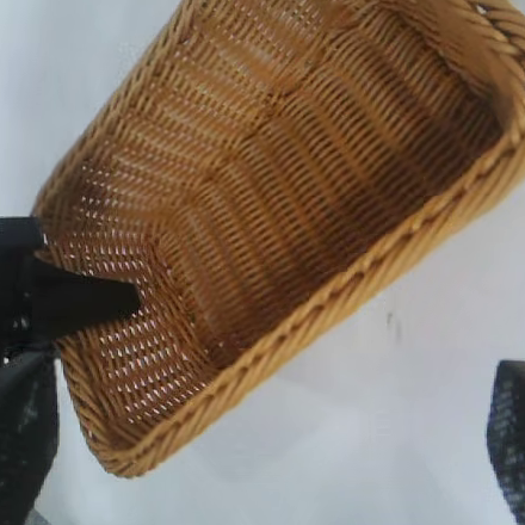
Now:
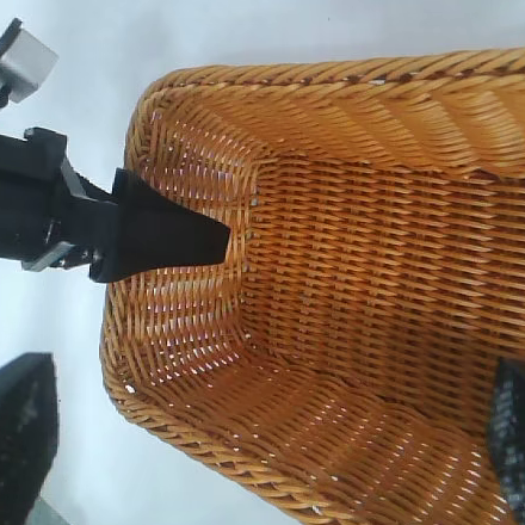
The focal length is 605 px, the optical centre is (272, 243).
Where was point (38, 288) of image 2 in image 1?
hidden
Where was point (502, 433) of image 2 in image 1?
on the gripper
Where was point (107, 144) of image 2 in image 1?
hidden
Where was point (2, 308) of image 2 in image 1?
out of view
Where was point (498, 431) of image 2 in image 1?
on the gripper
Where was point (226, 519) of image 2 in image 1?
out of view
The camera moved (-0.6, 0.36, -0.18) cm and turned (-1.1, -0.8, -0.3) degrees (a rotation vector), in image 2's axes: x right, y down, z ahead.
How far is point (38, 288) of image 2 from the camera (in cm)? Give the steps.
In image 1: hidden, so can't triangulate
Estimated depth ≈ 55.9 cm
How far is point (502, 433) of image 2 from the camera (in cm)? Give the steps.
In image 1: it moves with the camera, so can't triangulate
Estimated depth ≈ 11.5 cm
